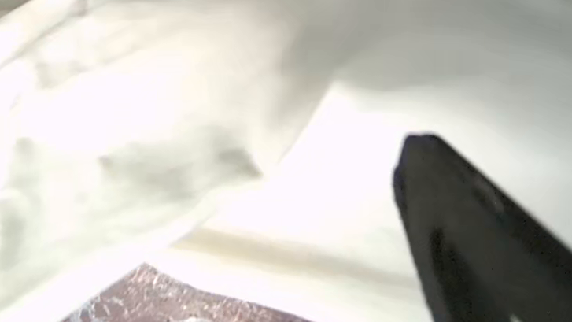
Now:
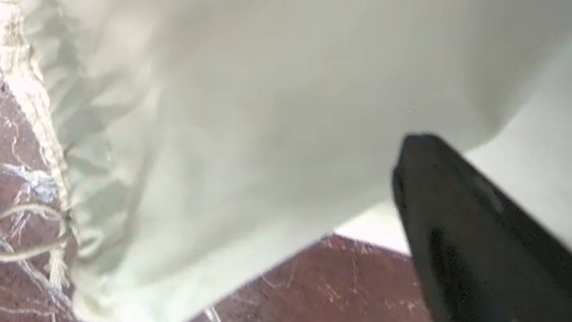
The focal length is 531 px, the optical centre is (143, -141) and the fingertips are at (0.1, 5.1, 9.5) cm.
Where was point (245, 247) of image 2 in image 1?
[44, 296]
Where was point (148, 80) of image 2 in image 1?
out of view
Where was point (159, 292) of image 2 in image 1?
out of view
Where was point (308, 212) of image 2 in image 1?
[101, 257]
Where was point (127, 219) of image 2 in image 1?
out of view
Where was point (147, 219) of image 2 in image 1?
out of view
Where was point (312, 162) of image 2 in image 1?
[108, 215]
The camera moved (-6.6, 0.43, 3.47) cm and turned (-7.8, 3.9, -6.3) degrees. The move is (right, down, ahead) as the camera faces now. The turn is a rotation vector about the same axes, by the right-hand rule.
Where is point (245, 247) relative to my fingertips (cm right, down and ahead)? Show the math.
Match in image 1: (44, 296)
Lens distortion: small
Corrected for the turn = (44, 296) rotated by (7.8, -3.9, 6.3) degrees = (-23, 179)
Parallax in x = -23 - 245 = -268 px
Pixels from centre = -23 - 143 = -166 px
Depth = (focal length × move right - pixels from centre × move ahead) / parallax = (531 × (-6.6) - (-166) × 3.47) / (-268) = (-3504.6 - (-576.02)) / (-268) = -2928.58 / (-268) = 10.9 cm
Right of the camera ≈ 2.1 cm
Down from the camera ≈ 7.4 cm
From the fingertips = (right, down, depth) - fingertips = (2.1, 7.4, 10.9) - (0.1, 5.1, 9.5) = (2.0, 2.3, 1.4) cm
Is that point where the fingertips would close? no
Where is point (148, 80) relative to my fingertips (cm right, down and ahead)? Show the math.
Match in image 1: out of view, so can't triangulate
Depth by eye ≈ 12.7 cm
Right of the camera ≈ 0.1 cm
Down from the camera ≈ 4.9 cm
From the fingertips = (right, down, depth) - fingertips = (0.1, 4.9, 12.7) - (0.1, 5.1, 9.5) = (0.0, -0.2, 3.2) cm
Is that point where the fingertips would close? no
